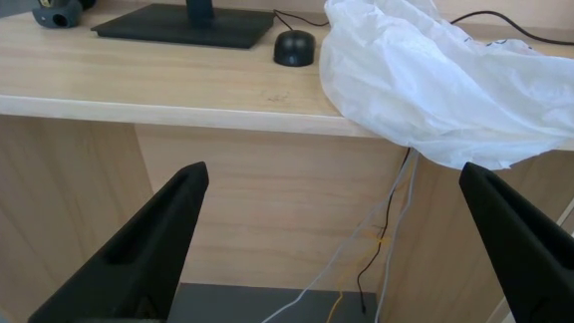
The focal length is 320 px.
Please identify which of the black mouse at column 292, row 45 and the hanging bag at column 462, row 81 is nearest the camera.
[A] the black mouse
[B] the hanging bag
B
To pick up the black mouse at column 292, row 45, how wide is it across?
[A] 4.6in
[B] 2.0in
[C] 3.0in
B
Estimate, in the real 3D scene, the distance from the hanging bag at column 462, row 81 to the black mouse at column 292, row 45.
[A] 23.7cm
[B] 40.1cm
A
